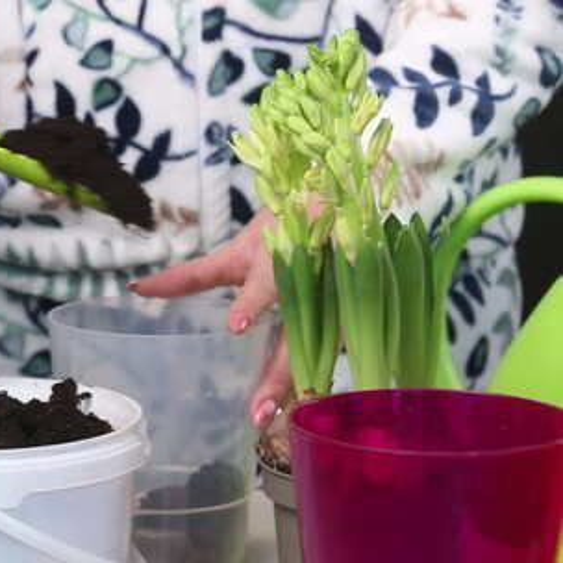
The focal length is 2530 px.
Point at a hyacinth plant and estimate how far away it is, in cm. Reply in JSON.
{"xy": [341, 230], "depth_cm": 127.9}
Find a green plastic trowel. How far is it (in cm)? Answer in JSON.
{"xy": [8, 156], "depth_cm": 151.0}
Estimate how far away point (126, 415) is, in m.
1.29
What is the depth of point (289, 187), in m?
1.28
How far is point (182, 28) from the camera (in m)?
1.72
